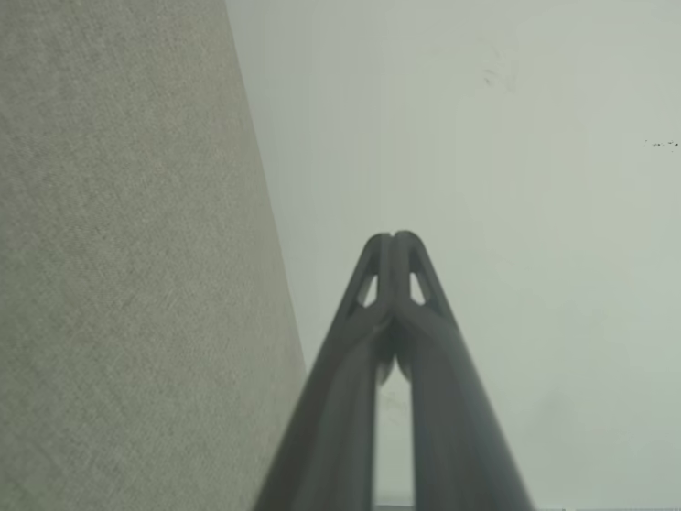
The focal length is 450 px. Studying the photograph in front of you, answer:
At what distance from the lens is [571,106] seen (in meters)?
0.533

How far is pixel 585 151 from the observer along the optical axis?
1.868 ft

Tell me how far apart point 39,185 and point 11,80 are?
1.47 inches

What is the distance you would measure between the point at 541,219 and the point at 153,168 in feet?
1.856

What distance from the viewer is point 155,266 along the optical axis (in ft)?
0.820

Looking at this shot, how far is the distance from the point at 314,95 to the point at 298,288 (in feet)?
1.108

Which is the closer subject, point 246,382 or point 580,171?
point 246,382

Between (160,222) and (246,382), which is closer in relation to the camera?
(160,222)

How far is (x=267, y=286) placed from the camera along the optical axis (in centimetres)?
42.1

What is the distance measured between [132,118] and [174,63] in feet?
0.181

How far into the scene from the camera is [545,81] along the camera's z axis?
51.6 centimetres

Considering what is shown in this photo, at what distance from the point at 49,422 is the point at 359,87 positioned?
473 millimetres

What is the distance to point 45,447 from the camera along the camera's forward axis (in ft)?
0.624

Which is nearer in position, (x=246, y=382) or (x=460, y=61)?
(x=246, y=382)

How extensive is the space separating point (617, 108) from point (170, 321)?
567 millimetres

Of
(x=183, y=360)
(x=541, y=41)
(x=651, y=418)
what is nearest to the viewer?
(x=183, y=360)

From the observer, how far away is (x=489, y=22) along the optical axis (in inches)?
19.01

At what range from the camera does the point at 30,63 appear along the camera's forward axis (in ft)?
0.562

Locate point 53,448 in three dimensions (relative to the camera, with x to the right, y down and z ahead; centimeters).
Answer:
(-10.9, 7.3, 19.4)

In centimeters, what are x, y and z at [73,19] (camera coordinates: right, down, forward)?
(-10.8, -9.6, 18.9)

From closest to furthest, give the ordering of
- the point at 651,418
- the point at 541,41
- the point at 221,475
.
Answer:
the point at 221,475, the point at 541,41, the point at 651,418

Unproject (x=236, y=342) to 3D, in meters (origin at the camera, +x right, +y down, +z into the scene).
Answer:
(-0.075, 0.063, 0.353)

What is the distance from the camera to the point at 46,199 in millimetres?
182
